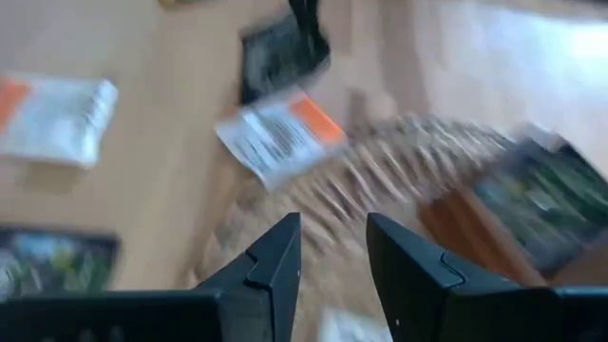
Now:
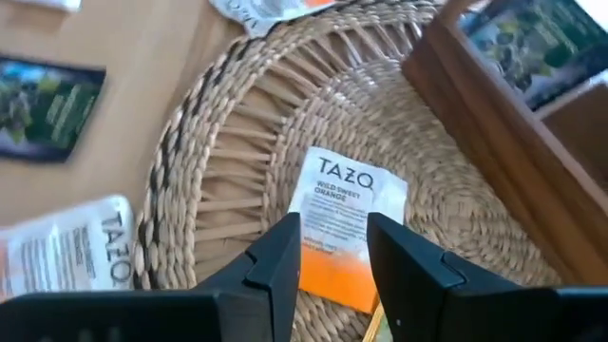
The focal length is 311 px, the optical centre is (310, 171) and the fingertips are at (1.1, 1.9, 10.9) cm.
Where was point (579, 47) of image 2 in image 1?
[584, 215]
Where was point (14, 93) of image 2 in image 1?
[27, 273]
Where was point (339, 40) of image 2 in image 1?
[354, 181]
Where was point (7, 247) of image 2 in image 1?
out of view
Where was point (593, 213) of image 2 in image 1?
out of view
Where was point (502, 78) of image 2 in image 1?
[514, 241]
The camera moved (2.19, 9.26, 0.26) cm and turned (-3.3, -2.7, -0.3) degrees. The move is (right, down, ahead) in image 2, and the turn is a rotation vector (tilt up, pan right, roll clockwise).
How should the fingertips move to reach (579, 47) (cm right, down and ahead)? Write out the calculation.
Same point in image 1: (584, 215)
Lens distortion: small
Corrected for the turn = (584, 215) rotated by (3.3, 2.7, 0.3) degrees = (609, 200)
Disparity in y = 200 - 47 = 153 px
Pixels from centre = 200 - 171 = 29 px
Depth = (focal length · move down - pixels from centre · move ahead) / disparity = (311 · 9.26 - 29 · 0.26) / 153 = (2879.86 - 7.54) / 153 = 2872.32 / 153 = 18.8 cm
Right of the camera ≈ 16.5 cm
Down from the camera ≈ -7.6 cm
Offset = (right, down, depth) - fingertips = (16.5, -7.6, 18.8) - (1.1, 1.9, 10.9) = (15.4, -9.5, 7.9) cm
Is that point where the fingertips would close? no
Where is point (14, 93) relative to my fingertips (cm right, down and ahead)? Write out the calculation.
Same point in image 1: (27, 273)
Lens distortion: small
Corrected for the turn = (27, 273) rotated by (3.3, 2.7, 0.3) degrees = (57, 249)
Disparity in y = 249 - 93 = 156 px
Pixels from centre = 249 - 171 = 78 px
Depth = (focal length · move down - pixels from centre · move ahead) / disparity = (311 · 9.26 - 78 · 0.26) / 156 = (2879.86 - 20.28) / 156 = 2859.58 / 156 = 18.3 cm
Right of the camera ≈ -17.7 cm
Down from the camera ≈ -4.7 cm
Offset = (right, down, depth) - fingertips = (-17.7, -4.7, 18.3) - (1.1, 1.9, 10.9) = (-18.8, -6.6, 7.4) cm
Is that point where the fingertips would close? no
